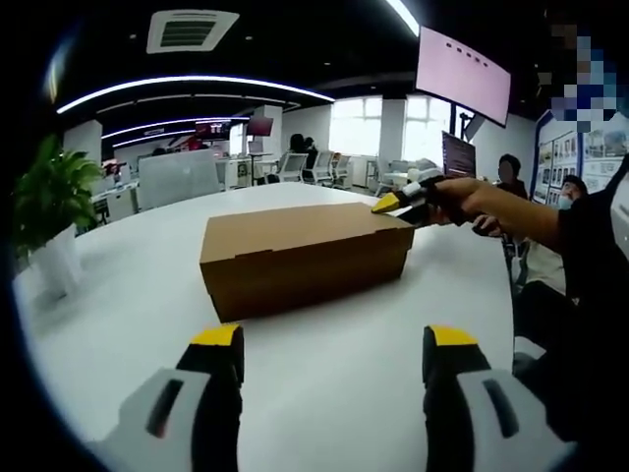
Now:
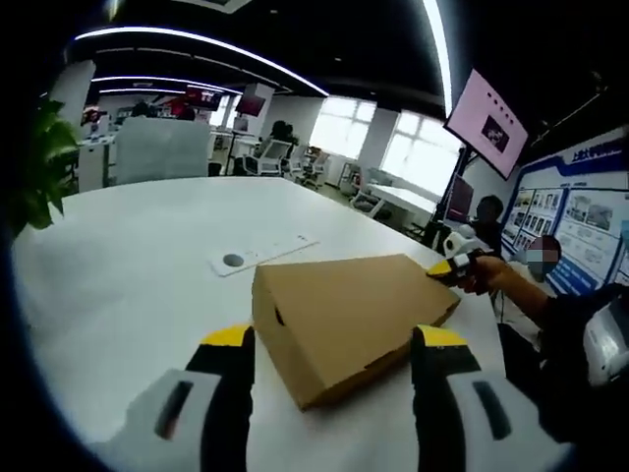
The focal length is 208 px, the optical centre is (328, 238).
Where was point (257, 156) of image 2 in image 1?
[278, 172]
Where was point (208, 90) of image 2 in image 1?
[216, 123]
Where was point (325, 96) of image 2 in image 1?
[332, 102]
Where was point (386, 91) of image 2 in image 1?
[385, 82]
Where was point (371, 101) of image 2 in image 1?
[376, 96]
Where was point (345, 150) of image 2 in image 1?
[364, 149]
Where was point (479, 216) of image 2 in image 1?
[501, 179]
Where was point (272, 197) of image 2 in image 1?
[275, 195]
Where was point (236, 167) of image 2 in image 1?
hidden
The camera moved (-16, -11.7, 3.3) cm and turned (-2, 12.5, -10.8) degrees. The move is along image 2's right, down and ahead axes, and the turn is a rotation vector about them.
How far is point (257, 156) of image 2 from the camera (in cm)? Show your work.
Match in image 1: (278, 172)
Lens distortion: too large to triangulate
Depth ≈ 267.0 cm
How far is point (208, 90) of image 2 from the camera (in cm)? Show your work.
Match in image 1: (216, 123)
Lens distortion: too large to triangulate
Depth ≈ 214.6 cm
